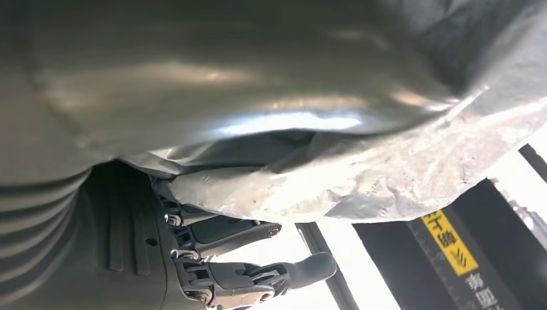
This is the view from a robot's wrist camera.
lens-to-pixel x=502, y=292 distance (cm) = 25.2
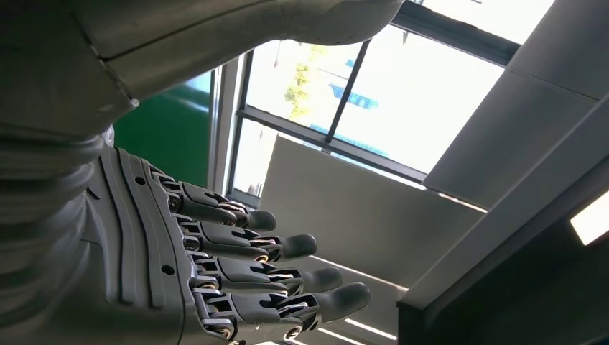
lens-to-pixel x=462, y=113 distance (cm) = 272.7
